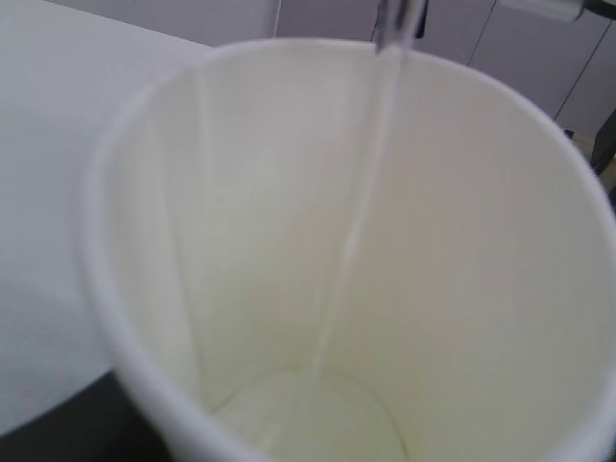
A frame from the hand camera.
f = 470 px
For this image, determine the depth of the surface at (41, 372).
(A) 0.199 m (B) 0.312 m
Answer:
(A)
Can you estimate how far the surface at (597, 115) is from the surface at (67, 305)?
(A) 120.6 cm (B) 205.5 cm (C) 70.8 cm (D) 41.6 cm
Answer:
(B)
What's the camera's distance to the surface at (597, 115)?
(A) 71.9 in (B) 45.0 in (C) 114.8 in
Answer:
(A)
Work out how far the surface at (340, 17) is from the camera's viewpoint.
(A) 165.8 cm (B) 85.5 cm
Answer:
(A)
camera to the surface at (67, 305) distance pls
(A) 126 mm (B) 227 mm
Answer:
(B)
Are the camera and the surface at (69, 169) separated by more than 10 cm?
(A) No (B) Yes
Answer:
(B)
